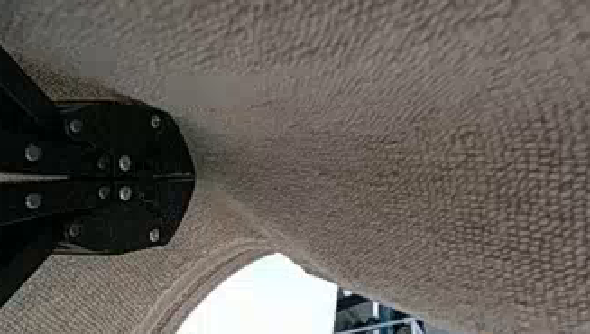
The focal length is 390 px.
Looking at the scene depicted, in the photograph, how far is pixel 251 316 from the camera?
1.143ft

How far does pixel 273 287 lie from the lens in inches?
15.44

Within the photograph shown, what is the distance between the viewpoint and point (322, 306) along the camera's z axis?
0.452 meters

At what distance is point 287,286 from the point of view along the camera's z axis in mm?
415

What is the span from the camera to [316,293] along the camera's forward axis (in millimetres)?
455
